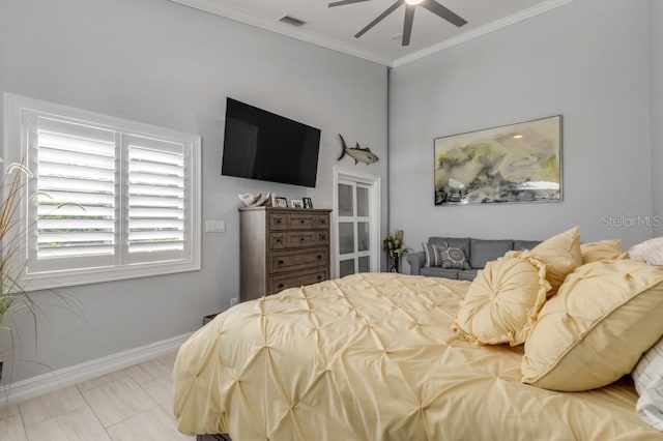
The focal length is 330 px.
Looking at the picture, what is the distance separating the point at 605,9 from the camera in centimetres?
370

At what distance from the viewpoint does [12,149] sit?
2.25m

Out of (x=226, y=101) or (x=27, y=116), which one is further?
(x=226, y=101)

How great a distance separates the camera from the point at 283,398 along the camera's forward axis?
1219 mm

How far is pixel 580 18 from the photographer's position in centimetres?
386

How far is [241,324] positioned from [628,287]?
138 cm

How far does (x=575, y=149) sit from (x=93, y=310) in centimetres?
519

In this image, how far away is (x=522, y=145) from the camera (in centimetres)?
421

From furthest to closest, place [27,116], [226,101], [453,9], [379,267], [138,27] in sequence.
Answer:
[379,267] > [453,9] > [226,101] > [138,27] > [27,116]

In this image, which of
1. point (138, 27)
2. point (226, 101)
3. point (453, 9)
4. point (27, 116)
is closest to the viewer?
point (27, 116)

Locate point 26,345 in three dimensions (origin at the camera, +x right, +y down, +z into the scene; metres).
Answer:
(-2.13, 0.87, 2.29)

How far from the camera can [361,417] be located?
104 centimetres

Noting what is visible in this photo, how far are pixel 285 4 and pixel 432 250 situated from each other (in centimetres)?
345

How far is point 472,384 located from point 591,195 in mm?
3944

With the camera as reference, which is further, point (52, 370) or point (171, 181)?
point (171, 181)

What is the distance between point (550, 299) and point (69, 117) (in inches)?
126

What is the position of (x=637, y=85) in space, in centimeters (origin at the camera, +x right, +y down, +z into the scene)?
(330, -146, 353)

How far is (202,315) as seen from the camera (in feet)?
10.8

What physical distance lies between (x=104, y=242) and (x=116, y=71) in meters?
1.41

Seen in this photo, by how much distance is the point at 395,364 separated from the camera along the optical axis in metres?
1.07

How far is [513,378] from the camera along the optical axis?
98 cm

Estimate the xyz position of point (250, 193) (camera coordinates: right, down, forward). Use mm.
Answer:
(-897, -303, 3619)
